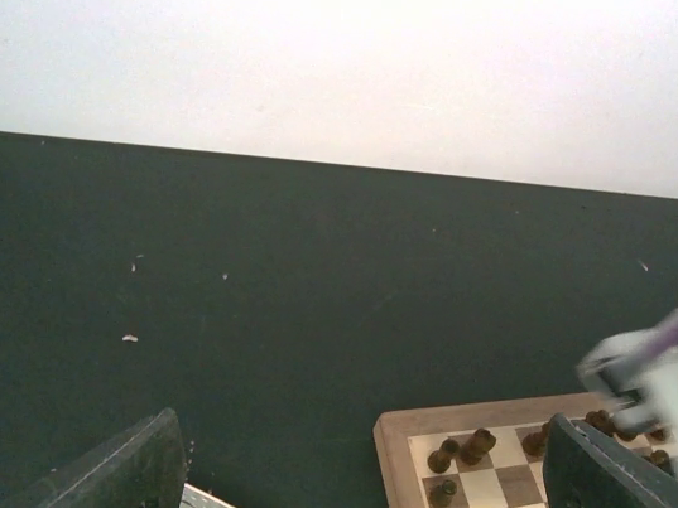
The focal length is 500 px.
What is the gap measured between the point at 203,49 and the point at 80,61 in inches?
5.33

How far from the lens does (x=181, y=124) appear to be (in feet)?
2.04

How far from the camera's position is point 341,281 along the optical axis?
20.10 inches

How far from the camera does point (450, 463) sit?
1.177ft

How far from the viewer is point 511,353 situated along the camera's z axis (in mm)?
482

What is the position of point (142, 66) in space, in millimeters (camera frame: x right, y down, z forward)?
(-219, -210, 567)

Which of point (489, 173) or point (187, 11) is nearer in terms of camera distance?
point (187, 11)

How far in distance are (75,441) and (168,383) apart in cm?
7.6

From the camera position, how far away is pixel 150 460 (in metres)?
0.08

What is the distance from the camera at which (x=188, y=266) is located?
1.618ft

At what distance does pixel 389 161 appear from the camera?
27.05 inches

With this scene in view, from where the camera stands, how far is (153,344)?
1.402 ft

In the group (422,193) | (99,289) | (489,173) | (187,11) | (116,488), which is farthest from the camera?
(489,173)

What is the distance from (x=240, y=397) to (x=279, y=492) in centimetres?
8.3

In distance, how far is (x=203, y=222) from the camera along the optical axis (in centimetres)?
53.8

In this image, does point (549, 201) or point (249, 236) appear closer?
point (249, 236)

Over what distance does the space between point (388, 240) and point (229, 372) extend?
23.9 cm

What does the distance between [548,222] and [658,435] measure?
307mm

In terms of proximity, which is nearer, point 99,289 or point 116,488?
point 116,488

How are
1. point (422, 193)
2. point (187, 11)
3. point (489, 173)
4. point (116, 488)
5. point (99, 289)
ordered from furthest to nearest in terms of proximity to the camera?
point (489, 173), point (422, 193), point (187, 11), point (99, 289), point (116, 488)

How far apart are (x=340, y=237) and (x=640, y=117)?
45.7 cm

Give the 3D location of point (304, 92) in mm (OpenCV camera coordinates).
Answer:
(-40, -194, 603)

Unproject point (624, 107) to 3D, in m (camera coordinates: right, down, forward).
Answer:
(0.382, -0.196, 0.646)
